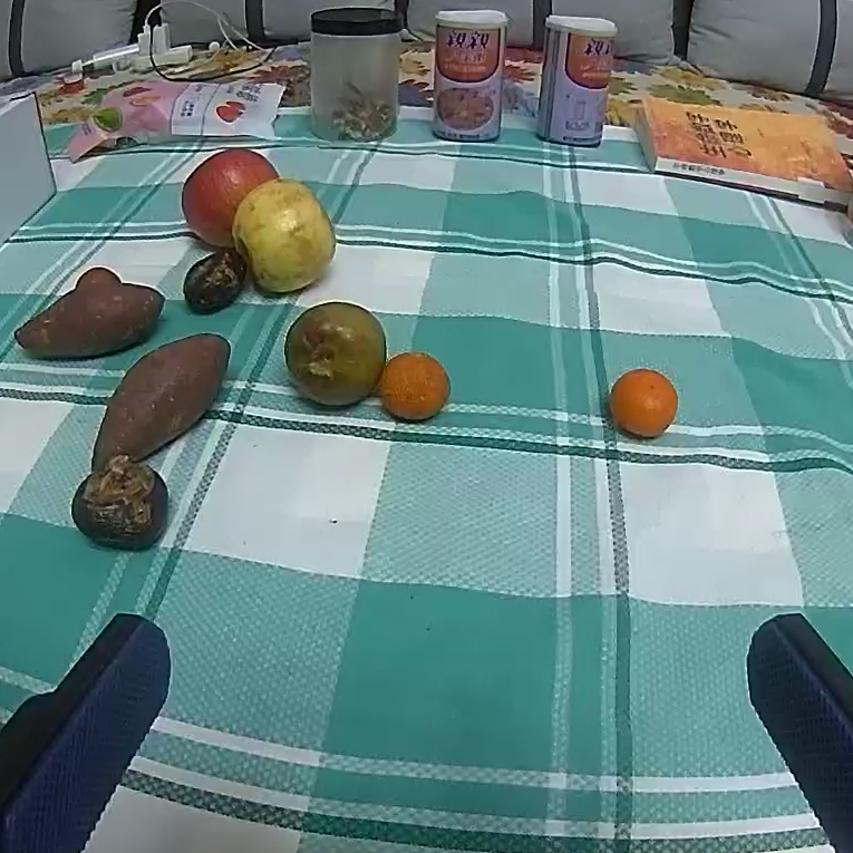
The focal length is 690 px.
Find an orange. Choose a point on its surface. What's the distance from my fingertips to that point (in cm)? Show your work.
Where the fingertips would meet: at (459, 611), depth ≈ 12.9 cm
Orange: at (645, 401), depth ≈ 30.7 cm
Ahead = object depth - fingertip depth = 30.7 - 12.9 = 17.8 cm
Right of the fingertips ≈ 8.7 cm
Down from the fingertips ≈ -4.6 cm
Total distance = √(ahead² + right² + down²) = √(17.8² + 8.7² + (-4.6)²) = 20.3 cm
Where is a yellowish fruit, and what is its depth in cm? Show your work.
Pixel: (279, 220)
Opposite edges: (245, 255), (323, 214)
Size in the image = √((323 - 245)² + (255 - 214)²) = 88 px
Real size ≈ 5.0 cm
Depth = focal length × real size / size in the image = 690 × 5.0 / 88 = 39.2 cm
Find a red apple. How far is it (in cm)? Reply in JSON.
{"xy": [230, 175], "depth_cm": 40.4}
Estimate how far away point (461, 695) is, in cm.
22.2
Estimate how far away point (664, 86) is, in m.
1.099
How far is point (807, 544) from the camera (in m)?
0.270
